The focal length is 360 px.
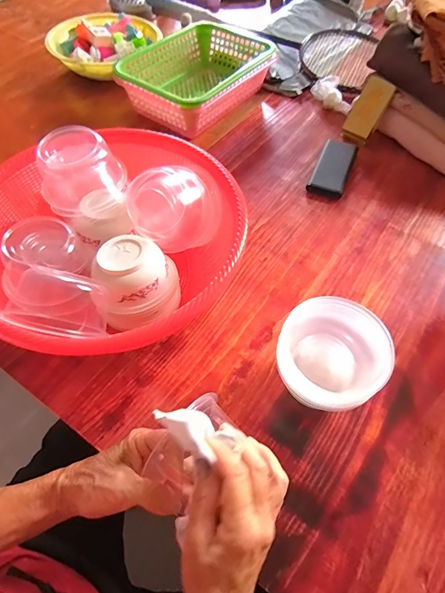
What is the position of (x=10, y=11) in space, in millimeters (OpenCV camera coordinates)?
(-596, -804, 1017)

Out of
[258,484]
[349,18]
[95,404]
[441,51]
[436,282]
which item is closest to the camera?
[258,484]

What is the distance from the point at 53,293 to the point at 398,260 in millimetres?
501

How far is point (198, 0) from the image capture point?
107.6cm

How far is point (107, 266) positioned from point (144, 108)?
45.7 centimetres

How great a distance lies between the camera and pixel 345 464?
1.339 feet

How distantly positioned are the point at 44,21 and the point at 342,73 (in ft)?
2.746

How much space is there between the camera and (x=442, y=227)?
0.599 metres

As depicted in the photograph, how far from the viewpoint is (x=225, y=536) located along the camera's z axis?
0.854 ft

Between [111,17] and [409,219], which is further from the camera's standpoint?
[111,17]

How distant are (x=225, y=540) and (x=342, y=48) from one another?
105.9 centimetres

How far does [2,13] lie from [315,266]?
1.183 metres

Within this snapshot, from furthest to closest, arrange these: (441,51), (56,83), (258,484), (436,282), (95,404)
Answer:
(56,83), (441,51), (436,282), (95,404), (258,484)

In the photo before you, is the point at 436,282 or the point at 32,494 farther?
the point at 436,282

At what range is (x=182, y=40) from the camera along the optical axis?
2.631 feet

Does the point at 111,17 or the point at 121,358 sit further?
the point at 111,17

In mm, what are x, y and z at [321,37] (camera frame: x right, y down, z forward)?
(242, -636, 884)

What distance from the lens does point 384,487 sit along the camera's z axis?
0.395 meters

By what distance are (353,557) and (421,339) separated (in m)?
0.276

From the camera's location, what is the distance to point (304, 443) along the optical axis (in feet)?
1.375

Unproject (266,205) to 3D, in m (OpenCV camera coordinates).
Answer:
(0.077, -0.158, 0.625)

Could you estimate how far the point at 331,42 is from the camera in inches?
35.09

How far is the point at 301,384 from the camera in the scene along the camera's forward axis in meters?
0.386
